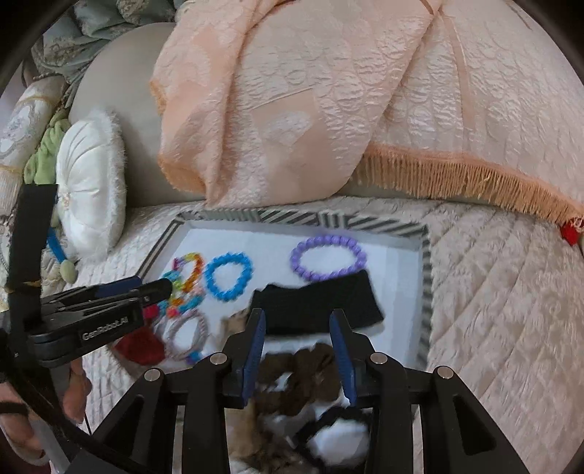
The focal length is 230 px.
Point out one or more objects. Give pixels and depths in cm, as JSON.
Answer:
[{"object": "black headband", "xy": [317, 306], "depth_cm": 19.5}]

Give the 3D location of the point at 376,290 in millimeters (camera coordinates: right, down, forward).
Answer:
(79, 30, 204)

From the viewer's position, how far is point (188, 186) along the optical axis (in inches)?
14.39

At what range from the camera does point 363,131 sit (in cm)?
21.1

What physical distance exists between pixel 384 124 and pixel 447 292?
18.5 centimetres

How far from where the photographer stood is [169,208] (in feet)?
1.492

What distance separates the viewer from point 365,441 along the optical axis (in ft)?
0.411

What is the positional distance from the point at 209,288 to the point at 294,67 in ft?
0.932

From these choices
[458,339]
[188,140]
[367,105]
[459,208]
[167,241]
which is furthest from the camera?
[167,241]

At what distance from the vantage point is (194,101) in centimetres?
23.6

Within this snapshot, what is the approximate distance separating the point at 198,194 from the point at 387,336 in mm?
437

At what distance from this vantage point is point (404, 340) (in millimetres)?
170

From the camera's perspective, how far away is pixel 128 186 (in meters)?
0.460

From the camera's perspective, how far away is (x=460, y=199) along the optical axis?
0.243 meters

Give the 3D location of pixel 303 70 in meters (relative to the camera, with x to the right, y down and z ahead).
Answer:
(0.011, -0.213, 0.188)

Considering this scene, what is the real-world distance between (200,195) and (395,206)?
0.375 meters

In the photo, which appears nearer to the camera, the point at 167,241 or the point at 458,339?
the point at 458,339

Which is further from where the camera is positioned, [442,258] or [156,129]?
[156,129]
